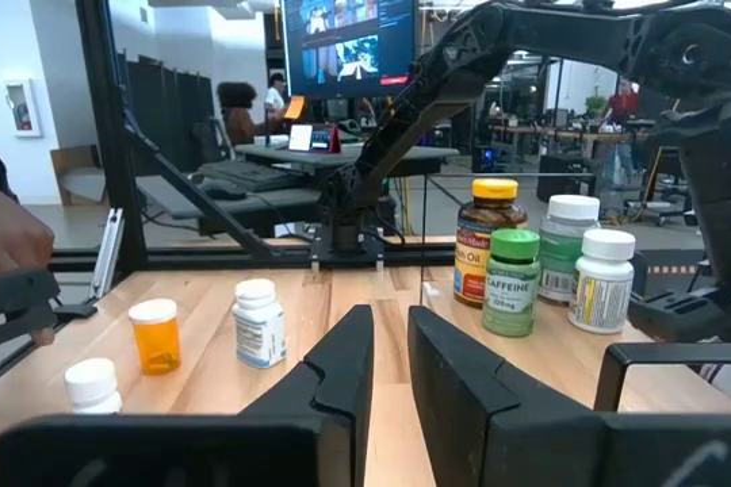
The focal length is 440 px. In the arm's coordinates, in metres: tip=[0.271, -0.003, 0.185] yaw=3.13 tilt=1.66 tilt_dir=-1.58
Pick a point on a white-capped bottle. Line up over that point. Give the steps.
White-capped bottle: at (257, 311)
Going straight down, the gripper lands: below the image
Offset right in the image ~ -0.106 m
Offset up in the image ~ 0.303 m
Image right, in the arm's axes = (cos(yaw), sin(yaw)) = (cos(3.13), sin(3.13)) = (-1.000, 0.012)
Image up, in the arm's axes = (-sin(yaw), cos(yaw)) = (-0.012, -1.000)
Move = offset right * image right + offset up * image up = -0.106 * (-1.000, 0.012) + 0.303 * (-0.012, -1.000) = (0.102, -0.304) m
Target = tip + move = (0.271, -0.003) + (0.102, -0.304) = (0.373, -0.307) m
Length of the move = sqrt(0.102**2 + (-0.304)**2) = 0.321 m
Already lined up (within 0.02 m)? 0.321 >= 0.02, so no
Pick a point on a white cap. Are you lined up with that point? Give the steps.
White cap: at (607, 244)
Going straight down, the gripper lands: below the image
Offset right in the image ~ 0.224 m
Offset up in the image ~ 0.290 m
Image right, in the arm's axes = (cos(yaw), sin(yaw)) = (cos(3.13), sin(3.13)) = (-1.000, 0.012)
Image up, in the arm's axes = (-sin(yaw), cos(yaw)) = (-0.012, -1.000)
Move = offset right * image right + offset up * image up = 0.224 * (-1.000, 0.012) + 0.290 * (-0.012, -1.000) = (-0.227, -0.287) m
Target = tip + move = (0.271, -0.003) + (-0.227, -0.287) = (0.044, -0.290) m
Length of the move = sqrt((-0.227)**2 + (-0.287)**2) = 0.366 m
Lined up (within 0.02 m)? 0.366 >= 0.02, so no
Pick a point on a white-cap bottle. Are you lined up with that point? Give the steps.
White-cap bottle: at (90, 376)
Going straight down, the gripper lands: below the image
Offset right in the image ~ -0.208 m
Offset up in the image ~ 0.188 m
Image right, in the arm's axes = (cos(yaw), sin(yaw)) = (cos(3.13), sin(3.13)) = (-1.000, 0.012)
Image up, in the arm's axes = (-sin(yaw), cos(yaw)) = (-0.012, -1.000)
Move = offset right * image right + offset up * image up = -0.208 * (-1.000, 0.012) + 0.188 * (-0.012, -1.000) = (0.206, -0.190) m
Target = tip + move = (0.271, -0.003) + (0.206, -0.190) = (0.477, -0.193) m
Length of the move = sqrt(0.206**2 + (-0.190)**2) = 0.280 m
Lined up (within 0.02 m)? 0.280 >= 0.02, so no
